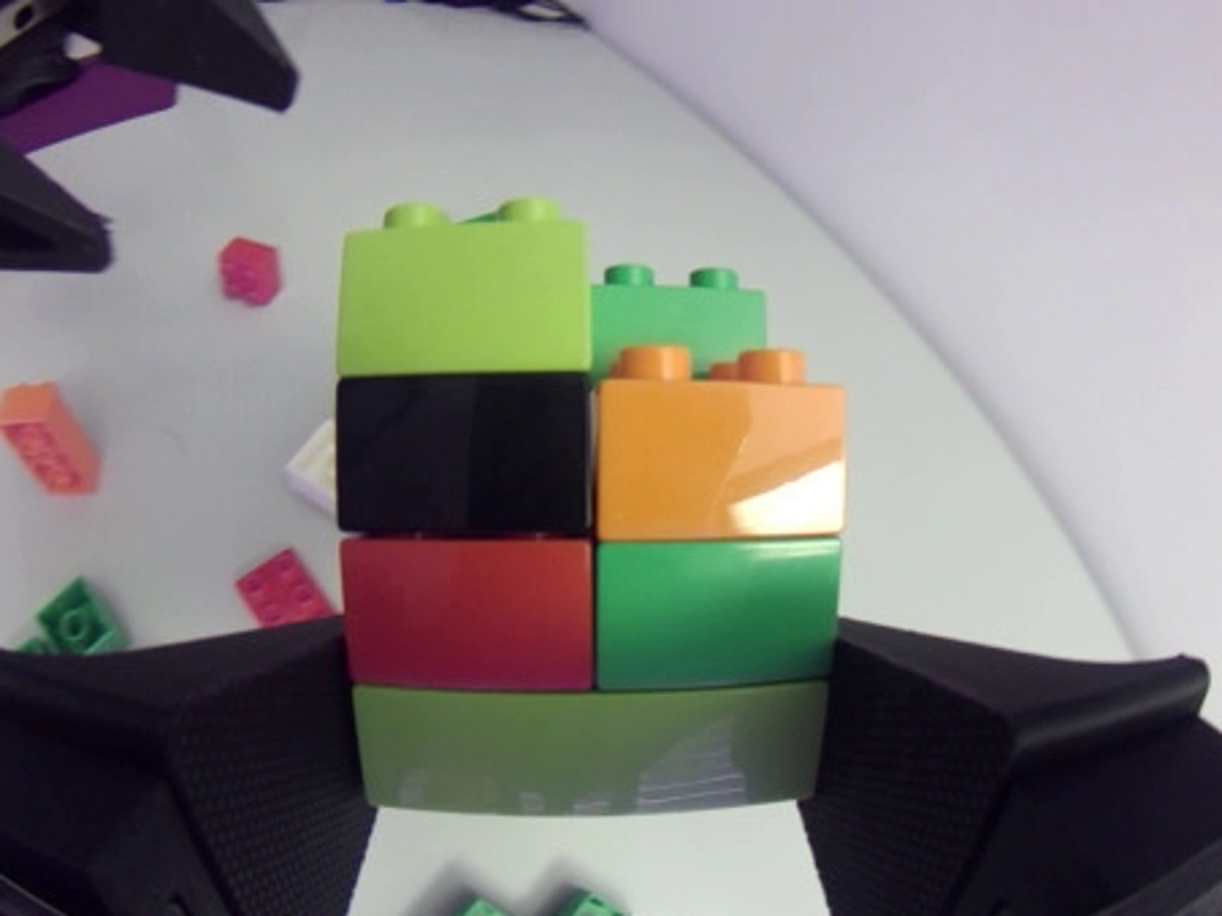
Starting your eye at the green brick seen at (716, 611) in the image and moving it to the black block seen at (464, 448), does your gaze move left or right?
Left.
When rendering a z-buffer whose values increase with distance from the camera, which has the smaller value, the black block seen at (464, 448) or the white block seen at (312, 462)?
The black block.
Suppose a light puff of air blows the black block seen at (464, 448) slightly toward the camera's right. Do the black block seen at (464, 448) and the green brick seen at (716, 611) end up closer together or further apart?
Closer together.
Scanning this photo from bottom to top, which of the green brick seen at (716, 611) or the white block seen at (312, 462) do you reach last?
The white block.
If the robot grabbed at the view's centre and missed the white block seen at (312, 462), which way should the next attempt move, right or left?
Left.
